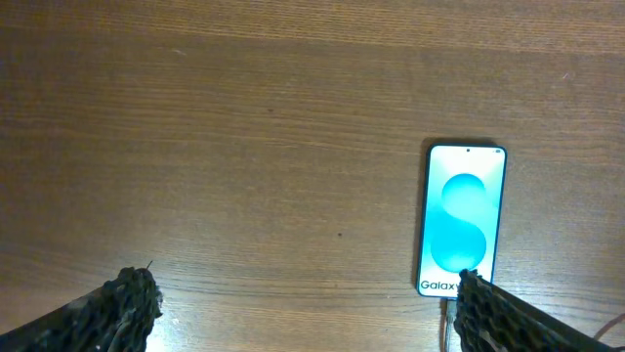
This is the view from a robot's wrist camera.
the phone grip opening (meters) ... 0.076
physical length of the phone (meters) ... 0.159
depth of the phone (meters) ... 0.313
